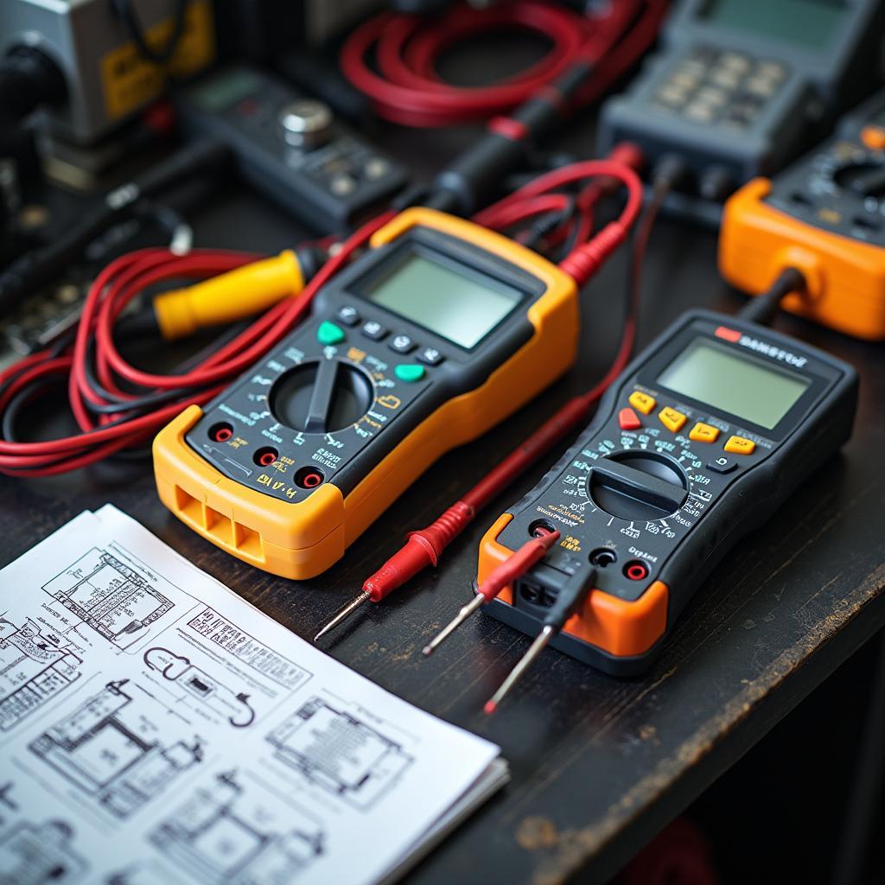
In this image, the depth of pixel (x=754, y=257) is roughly 0.888 meters.
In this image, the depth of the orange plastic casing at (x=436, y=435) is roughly 0.796 meters.
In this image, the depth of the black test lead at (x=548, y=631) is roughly 0.710 meters.
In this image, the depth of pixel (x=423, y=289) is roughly 0.834 meters.
